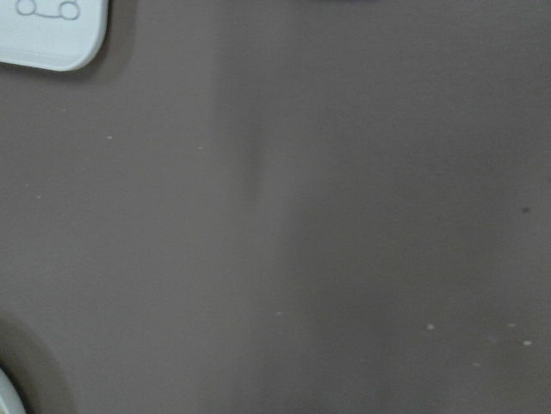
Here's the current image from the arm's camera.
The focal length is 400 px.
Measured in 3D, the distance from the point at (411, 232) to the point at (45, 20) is 27.0 centimetres.
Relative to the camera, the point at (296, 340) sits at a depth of 26.4 centimetres.
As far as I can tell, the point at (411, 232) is 22.8 centimetres from the camera.
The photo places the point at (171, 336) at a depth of 30.1 centimetres.
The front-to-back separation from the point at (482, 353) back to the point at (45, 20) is 3.6 centimetres.
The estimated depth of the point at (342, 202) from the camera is 23.8 centimetres.
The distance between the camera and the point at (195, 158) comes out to 26.6 centimetres.
